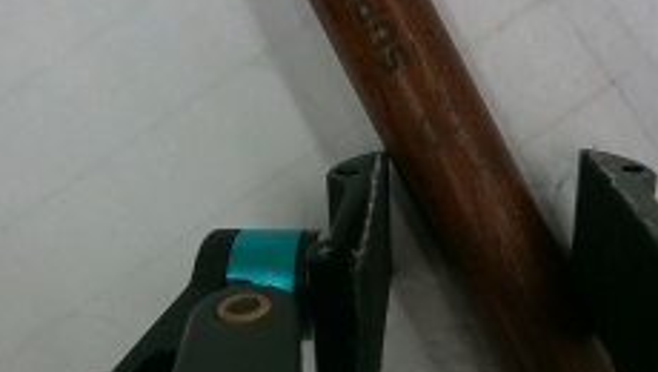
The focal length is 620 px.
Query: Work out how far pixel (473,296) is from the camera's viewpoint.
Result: Close to 8.9 cm.
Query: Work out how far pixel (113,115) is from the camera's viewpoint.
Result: Close to 11.3 cm.
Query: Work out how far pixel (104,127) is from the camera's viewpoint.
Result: Close to 11.3 cm.
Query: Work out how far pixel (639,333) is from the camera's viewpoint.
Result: Close to 6.6 cm.
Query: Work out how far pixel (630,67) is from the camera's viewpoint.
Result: Close to 9.9 cm.
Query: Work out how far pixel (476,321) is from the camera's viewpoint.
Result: Close to 10.1 cm.
